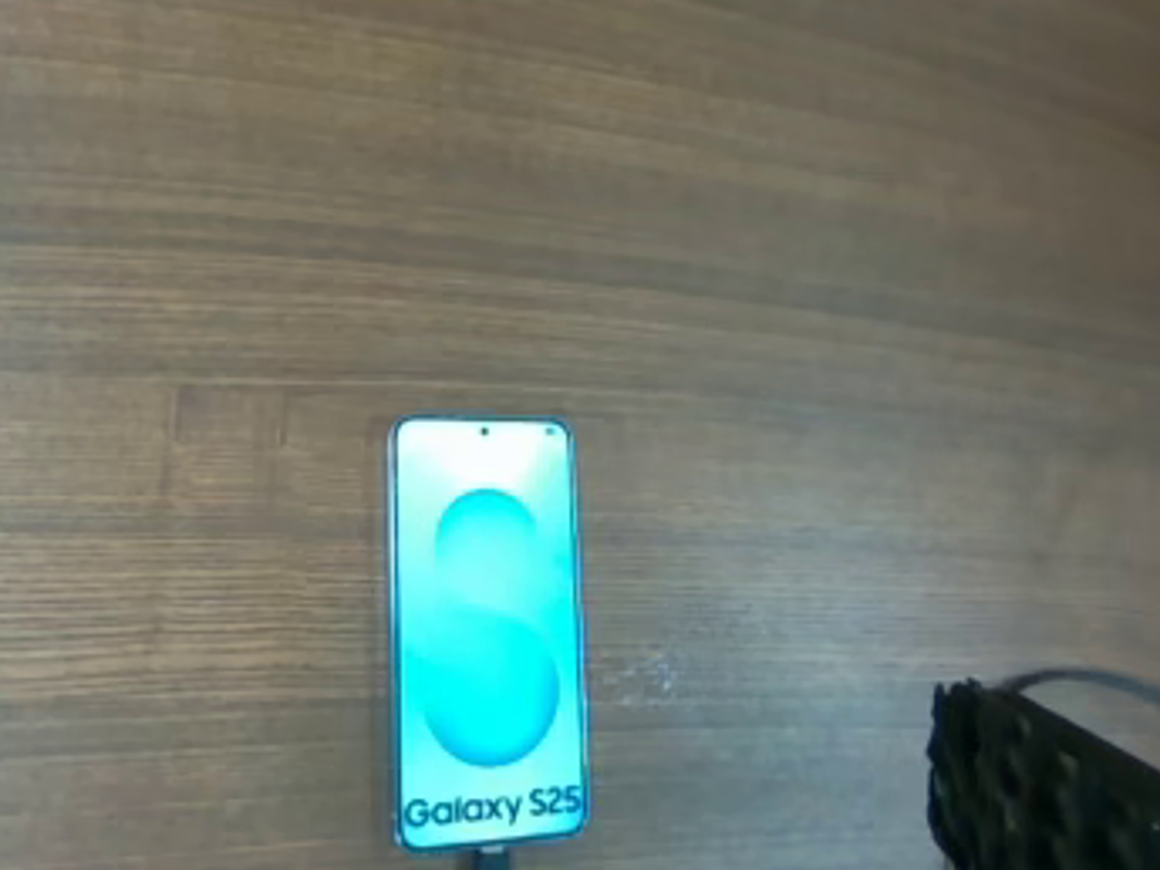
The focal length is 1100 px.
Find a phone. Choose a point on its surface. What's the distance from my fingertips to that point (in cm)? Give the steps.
Where the fingertips would meet: at (432, 737), depth ≈ 9.5 cm
Phone: at (483, 470), depth ≈ 39.4 cm
Forward = object depth - fingertip depth = 39.4 - 9.5 = 29.9 cm
Right of the fingertips ≈ 1.5 cm
Down from the fingertips ≈ 0.9 cm
Total distance = √(forward² + right² + down²) = √(29.9² + 1.5² + 0.9²) = 30.0 cm
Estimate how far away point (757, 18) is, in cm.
49.2
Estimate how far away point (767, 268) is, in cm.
46.6
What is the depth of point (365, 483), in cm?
38.7
